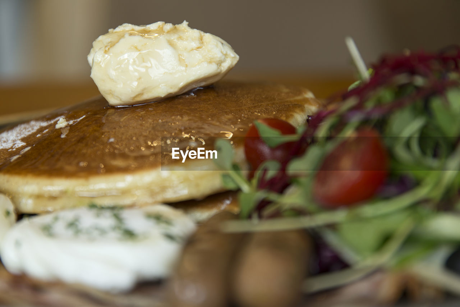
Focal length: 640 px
> So how far away from us is point <426, 261> in this picture, in centimetres? Round it.
about 18 cm
> Quick one: depth of the cherry tomato seen at <352, 170>, in centimetres? Round it.
about 17 cm
> Calculate the distance from the pale butter dollop seen at <157, 61> to point <293, 117>. I need it in centimetres. Round it.
about 6 cm
> Now find how far point <362, 241> is from the cherry tomato seen at <352, 170>. I need it in centimetres. Round it.
about 2 cm
> Give me the range from the camera to point <293, 117>. I need it in centimetres. Round it.
about 25 cm
